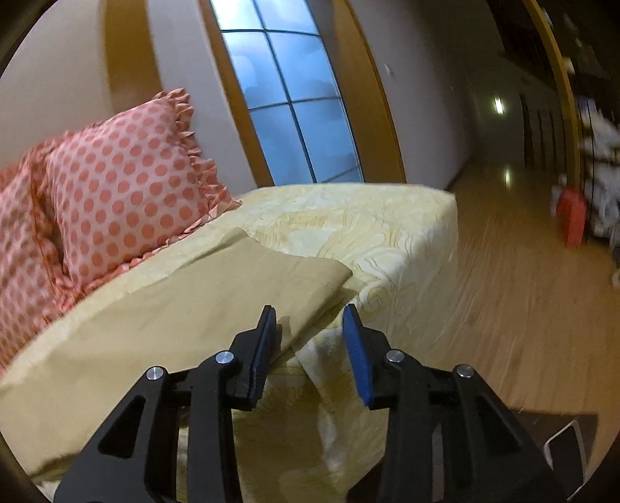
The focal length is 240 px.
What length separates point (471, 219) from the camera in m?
1.569

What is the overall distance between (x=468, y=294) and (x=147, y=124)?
1.391m

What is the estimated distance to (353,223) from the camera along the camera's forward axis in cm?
21.9

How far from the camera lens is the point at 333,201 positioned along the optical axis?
0.295 metres

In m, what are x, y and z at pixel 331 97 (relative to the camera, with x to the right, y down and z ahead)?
(0.146, -1.006, 1.318)

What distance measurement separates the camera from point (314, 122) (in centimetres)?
125.8

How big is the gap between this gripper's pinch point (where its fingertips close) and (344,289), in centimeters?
2.7

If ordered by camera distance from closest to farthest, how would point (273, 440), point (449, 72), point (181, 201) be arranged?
point (273, 440), point (181, 201), point (449, 72)

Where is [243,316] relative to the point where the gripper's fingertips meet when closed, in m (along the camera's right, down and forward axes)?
(-0.041, 0.003, 0.009)

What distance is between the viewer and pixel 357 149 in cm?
152.4

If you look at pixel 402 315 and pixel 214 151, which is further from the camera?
pixel 214 151

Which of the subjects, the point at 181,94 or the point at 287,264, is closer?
the point at 287,264

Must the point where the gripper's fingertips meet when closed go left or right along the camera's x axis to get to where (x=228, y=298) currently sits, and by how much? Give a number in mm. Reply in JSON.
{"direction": "left", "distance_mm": 58}

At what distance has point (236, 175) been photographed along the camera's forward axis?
0.700 m

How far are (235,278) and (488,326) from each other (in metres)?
1.069

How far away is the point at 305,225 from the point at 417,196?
0.127 metres

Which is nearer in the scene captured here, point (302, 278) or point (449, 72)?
point (302, 278)

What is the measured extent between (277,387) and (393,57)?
2.024m

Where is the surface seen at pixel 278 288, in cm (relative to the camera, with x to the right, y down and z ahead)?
(-2.0, 2.4, 15.1)

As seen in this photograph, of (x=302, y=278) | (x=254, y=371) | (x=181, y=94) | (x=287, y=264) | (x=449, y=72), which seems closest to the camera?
(x=254, y=371)

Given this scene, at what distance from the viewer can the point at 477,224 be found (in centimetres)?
148.6

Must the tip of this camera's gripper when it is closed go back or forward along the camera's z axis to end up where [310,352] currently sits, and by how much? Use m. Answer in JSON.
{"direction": "back", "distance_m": 0.020}

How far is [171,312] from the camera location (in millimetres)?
166

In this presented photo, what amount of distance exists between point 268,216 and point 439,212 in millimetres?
207

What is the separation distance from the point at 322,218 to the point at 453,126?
3.107 metres

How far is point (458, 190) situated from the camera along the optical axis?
2.157 meters

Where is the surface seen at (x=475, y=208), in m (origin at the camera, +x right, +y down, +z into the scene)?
(1.450, -0.376, 1.700)
